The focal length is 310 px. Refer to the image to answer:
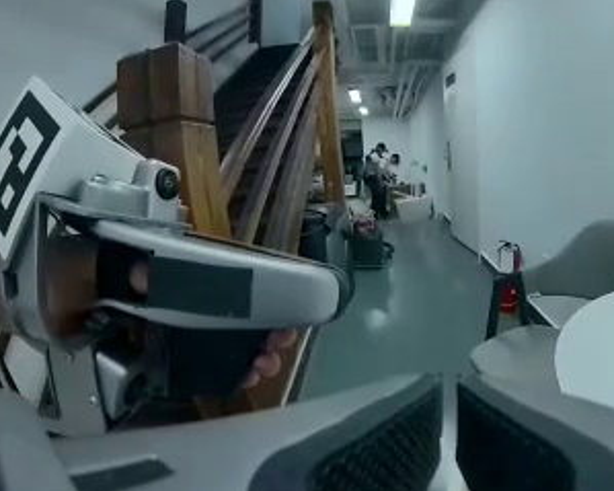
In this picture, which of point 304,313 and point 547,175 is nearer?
point 304,313

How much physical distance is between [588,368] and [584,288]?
0.685 m

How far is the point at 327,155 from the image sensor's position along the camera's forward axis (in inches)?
103.63

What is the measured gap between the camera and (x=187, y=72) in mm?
617

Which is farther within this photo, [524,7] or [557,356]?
[524,7]

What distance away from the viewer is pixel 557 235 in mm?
1107

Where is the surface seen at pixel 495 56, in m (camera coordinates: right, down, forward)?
(1.140, -1.293, 1.573)

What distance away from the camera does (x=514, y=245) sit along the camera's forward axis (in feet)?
5.091

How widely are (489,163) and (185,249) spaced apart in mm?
2352

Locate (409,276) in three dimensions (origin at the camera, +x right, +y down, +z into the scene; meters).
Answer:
(0.873, 0.282, 2.633)

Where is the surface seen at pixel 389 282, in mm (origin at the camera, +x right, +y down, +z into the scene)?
(674, 322, 2597)

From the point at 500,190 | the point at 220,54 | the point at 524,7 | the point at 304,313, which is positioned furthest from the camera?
the point at 220,54

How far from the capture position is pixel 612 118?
0.624 meters

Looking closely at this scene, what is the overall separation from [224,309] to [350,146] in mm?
4951

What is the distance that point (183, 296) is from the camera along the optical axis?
0.128 meters

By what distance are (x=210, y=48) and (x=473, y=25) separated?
2795mm

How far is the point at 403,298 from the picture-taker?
225.2 cm

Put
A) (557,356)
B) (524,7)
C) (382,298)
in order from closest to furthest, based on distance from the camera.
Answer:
(557,356), (524,7), (382,298)

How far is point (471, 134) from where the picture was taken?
91.17 inches

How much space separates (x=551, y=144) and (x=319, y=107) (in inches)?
74.94

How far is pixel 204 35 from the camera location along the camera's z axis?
3169 millimetres

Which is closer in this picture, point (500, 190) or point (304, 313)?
point (304, 313)

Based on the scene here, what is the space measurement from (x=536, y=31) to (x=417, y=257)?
235.1cm
